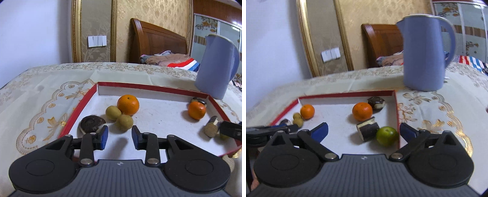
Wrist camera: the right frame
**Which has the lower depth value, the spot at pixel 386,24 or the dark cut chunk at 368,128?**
The dark cut chunk at 368,128, it seems.

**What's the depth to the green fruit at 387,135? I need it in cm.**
15.9 centimeters from the camera.

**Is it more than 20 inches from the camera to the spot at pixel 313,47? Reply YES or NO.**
YES

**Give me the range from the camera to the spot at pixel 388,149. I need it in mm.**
The camera is 166 millimeters from the spot at pixel 388,149.

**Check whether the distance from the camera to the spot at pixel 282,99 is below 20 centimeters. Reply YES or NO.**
NO

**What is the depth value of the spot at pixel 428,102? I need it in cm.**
That's 25.4 centimeters.

